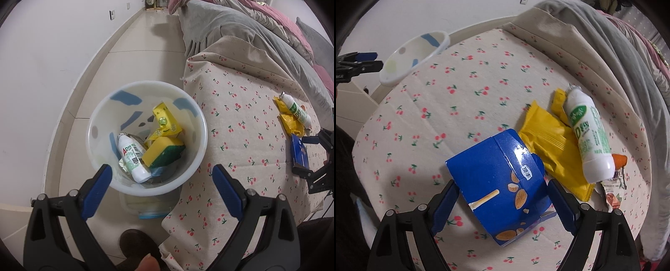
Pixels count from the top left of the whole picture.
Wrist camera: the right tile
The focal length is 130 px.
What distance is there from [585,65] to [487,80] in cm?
14.9

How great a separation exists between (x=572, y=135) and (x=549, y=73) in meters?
0.11

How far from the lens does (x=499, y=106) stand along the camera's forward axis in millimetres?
143

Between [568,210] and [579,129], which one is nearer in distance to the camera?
[568,210]

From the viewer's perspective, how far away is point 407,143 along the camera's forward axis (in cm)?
12.0

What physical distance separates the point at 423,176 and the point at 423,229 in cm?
8.0

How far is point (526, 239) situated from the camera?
111 millimetres

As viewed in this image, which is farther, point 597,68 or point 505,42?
point 505,42

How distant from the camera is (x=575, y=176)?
118mm

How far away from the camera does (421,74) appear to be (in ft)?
0.46

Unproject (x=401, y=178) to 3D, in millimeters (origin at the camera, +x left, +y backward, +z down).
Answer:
(118, -110, 37)

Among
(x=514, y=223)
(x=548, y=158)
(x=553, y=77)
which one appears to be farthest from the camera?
(x=553, y=77)

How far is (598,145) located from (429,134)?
17.2 centimetres

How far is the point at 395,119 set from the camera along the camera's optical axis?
0.401 feet

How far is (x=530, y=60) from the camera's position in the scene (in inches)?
6.62

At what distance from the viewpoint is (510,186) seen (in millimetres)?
101

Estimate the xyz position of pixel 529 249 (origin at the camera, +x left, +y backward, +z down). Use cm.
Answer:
(-2.9, -10.8, 11.6)
